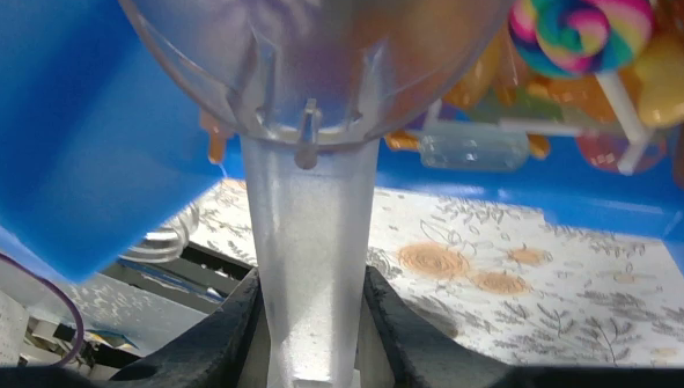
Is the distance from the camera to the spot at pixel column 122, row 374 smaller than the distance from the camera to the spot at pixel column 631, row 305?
Yep.
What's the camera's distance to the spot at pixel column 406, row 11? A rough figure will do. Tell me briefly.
Approximately 0.07 metres.
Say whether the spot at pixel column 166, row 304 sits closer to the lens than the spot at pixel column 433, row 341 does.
Nope.
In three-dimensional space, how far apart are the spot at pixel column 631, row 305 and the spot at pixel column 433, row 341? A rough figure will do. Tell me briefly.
It's about 0.24 metres.
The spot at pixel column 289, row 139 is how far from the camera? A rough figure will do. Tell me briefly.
Maybe 0.08 metres.
